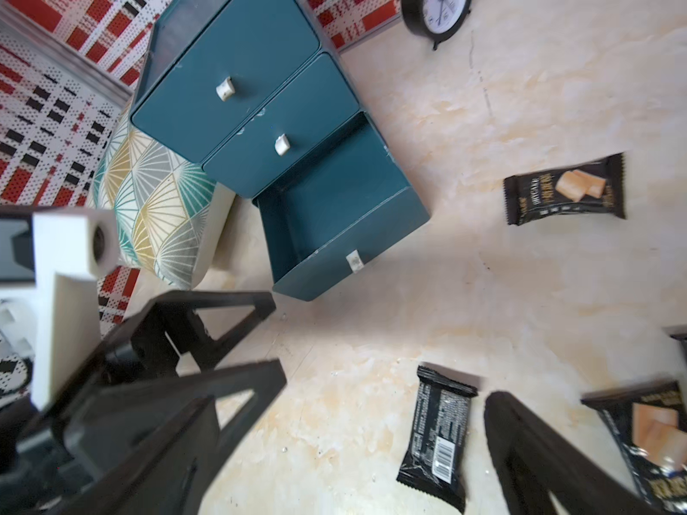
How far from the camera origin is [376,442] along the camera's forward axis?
27.4 centimetres

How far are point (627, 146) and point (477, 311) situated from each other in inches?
7.24

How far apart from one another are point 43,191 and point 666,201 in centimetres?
97.3

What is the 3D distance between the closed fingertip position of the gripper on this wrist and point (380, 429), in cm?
21.1

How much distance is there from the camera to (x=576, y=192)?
234 mm

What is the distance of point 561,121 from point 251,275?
0.427m

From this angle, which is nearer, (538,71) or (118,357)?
(118,357)

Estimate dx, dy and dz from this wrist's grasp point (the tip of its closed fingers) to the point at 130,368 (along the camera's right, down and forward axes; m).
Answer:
(-0.124, 0.010, 0.072)

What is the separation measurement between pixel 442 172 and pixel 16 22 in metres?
0.893

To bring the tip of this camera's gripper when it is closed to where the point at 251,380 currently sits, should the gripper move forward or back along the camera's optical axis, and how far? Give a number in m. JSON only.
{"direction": "forward", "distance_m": 0.047}

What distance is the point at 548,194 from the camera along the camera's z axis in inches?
9.72

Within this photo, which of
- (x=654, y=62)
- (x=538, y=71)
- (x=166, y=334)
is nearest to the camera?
(x=166, y=334)

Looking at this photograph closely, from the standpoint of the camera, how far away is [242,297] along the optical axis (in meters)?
0.228

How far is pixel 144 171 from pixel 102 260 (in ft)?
1.214

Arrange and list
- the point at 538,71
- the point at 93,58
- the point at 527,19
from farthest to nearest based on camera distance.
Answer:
1. the point at 93,58
2. the point at 527,19
3. the point at 538,71

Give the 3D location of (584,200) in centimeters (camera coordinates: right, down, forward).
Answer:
(19.5, -4.3, 23.0)

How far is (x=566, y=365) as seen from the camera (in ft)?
0.717

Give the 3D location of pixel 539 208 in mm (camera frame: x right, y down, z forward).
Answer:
(169, -40, 247)

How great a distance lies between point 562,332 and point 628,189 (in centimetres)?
12.5

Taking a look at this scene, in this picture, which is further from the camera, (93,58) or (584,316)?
(93,58)

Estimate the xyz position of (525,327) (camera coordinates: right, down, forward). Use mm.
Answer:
(153, 55, 241)

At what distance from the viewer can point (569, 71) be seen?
0.963 ft

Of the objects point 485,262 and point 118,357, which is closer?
point 118,357

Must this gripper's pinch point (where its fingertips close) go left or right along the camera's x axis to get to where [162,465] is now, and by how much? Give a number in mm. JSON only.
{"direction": "left", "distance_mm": 46}

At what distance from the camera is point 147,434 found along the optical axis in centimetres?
12.2

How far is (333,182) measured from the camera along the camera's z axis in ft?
1.368

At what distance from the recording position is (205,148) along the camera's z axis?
317 mm
